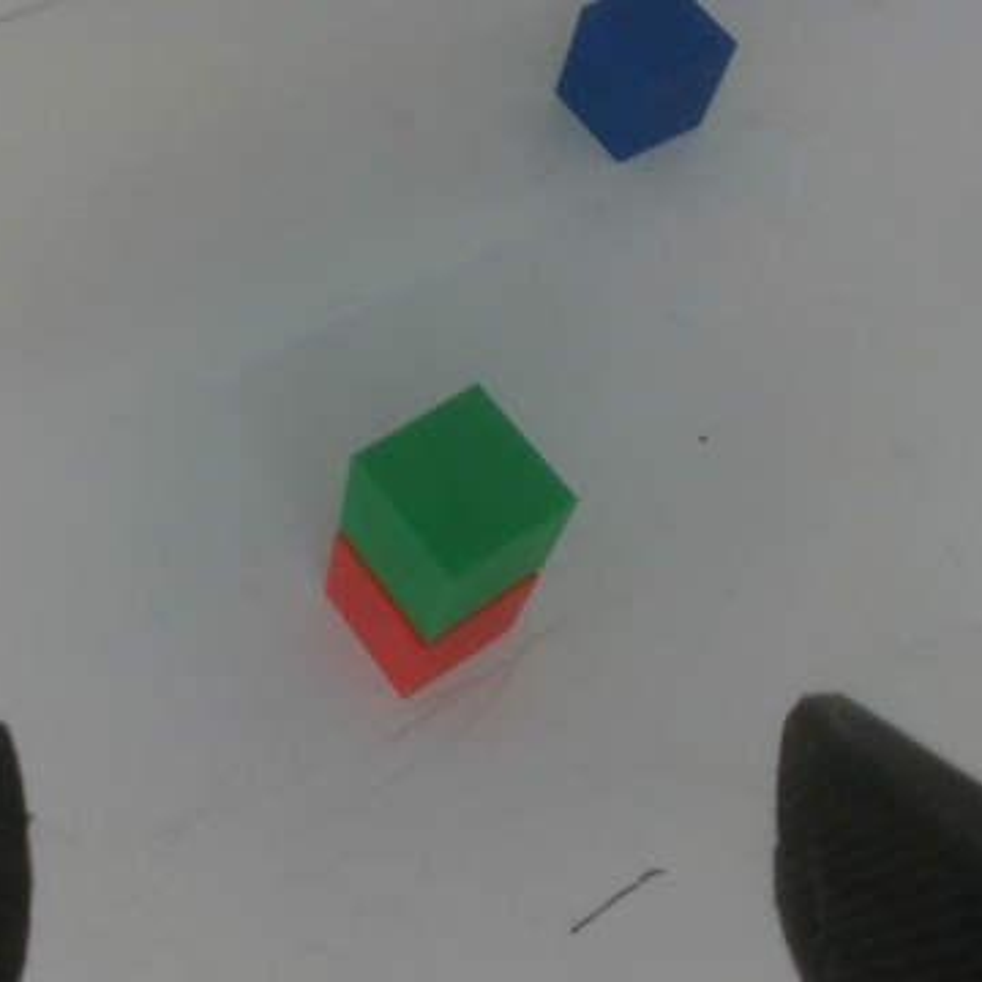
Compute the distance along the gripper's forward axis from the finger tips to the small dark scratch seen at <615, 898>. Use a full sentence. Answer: The forward distance from the fingertips along the gripper's axis to the small dark scratch seen at <615, 898> is 23.0 cm.
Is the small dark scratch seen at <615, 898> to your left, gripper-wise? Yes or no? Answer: No.
